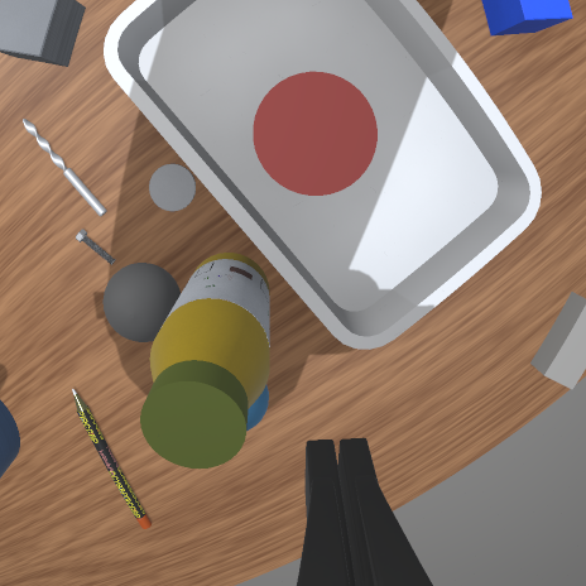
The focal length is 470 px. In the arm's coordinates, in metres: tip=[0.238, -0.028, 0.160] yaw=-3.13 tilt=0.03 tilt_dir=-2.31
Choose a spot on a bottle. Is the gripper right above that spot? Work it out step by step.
Bottle: pixel (210, 364)
Where the gripper would land: (298, 282)
Offset right in the image: about -0.030 m
Offset up in the image: about -0.002 m
Image right, in the arm's axes = (cos(yaw), sin(yaw)) = (cos(-3.13), sin(-3.13)) = (-1.000, -0.012)
Image up, in the arm's axes = (-sin(yaw), cos(yaw)) = (0.012, -1.000)
Move = offset right * image right + offset up * image up = -0.030 * (-1.000, -0.012) + (-0.002) * (0.012, -1.000) = (0.030, 0.002) m
Target = tip + move = (0.238, -0.028) + (0.030, 0.002) = (0.268, -0.026) m
Distance to move = sqrt(0.030^2 + 0.002^2) = 0.030 m
Lined up (within 0.02 m)? 0.030 >= 0.02, so no
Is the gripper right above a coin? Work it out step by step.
Coin: pixel (172, 187)
Where the gripper would land: (298, 282)
Offset right in the image: about -0.062 m
Offset up in the image: about 0.040 m
Image right, in the arm's axes = (cos(yaw), sin(yaw)) = (cos(-3.13), sin(-3.13)) = (-1.000, -0.012)
Image up, in the arm's axes = (-sin(yaw), cos(yaw)) = (0.012, -1.000)
Move = offset right * image right + offset up * image up = -0.062 * (-1.000, -0.012) + 0.040 * (0.012, -1.000) = (0.062, -0.039) m
Target = tip + move = (0.238, -0.028) + (0.062, -0.039) = (0.300, -0.067) m
Distance to move = sqrt(0.062^2 + (-0.039)^2) = 0.073 m
Lined up (within 0.02 m)? 0.073 >= 0.02, so no
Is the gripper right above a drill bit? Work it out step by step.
Drill bit: pixel (67, 171)
Where the gripper would land: (298, 282)
Offset right in the image: about -0.118 m
Offset up in the image: about 0.051 m
Image right, in the arm's axes = (cos(yaw), sin(yaw)) = (cos(-3.13), sin(-3.13)) = (-1.000, -0.012)
Image up, in the arm's axes = (-sin(yaw), cos(yaw)) = (0.012, -1.000)
Move = offset right * image right + offset up * image up = -0.118 * (-1.000, -0.012) + 0.051 * (0.012, -1.000) = (0.119, -0.050) m
Target = tip + move = (0.238, -0.028) + (0.119, -0.050) = (0.357, -0.078) m
Distance to move = sqrt(0.119^2 + (-0.050)^2) = 0.129 m
Lined up (within 0.02 m)? 0.129 >= 0.02, so no
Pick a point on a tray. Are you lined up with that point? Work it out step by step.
Tray: pixel (360, 32)
Where the gripper would land: (298, 282)
Offset right in the image: about 0.035 m
Offset up in the image: about 0.118 m
Image right, in the arm's axes = (cos(yaw), sin(yaw)) = (cos(-3.13), sin(-3.13)) = (-1.000, -0.012)
Image up, in the arm's axes = (-sin(yaw), cos(yaw)) = (0.012, -1.000)
Move = offset right * image right + offset up * image up = 0.035 * (-1.000, -0.012) + 0.118 * (0.012, -1.000) = (-0.034, -0.118) m
Target = tip + move = (0.238, -0.028) + (-0.034, -0.118) = (0.204, -0.146) m
Distance to move = sqrt((-0.034)^2 + (-0.118)^2) = 0.123 m
Lined up (within 0.02 m)? 0.123 >= 0.02, so no
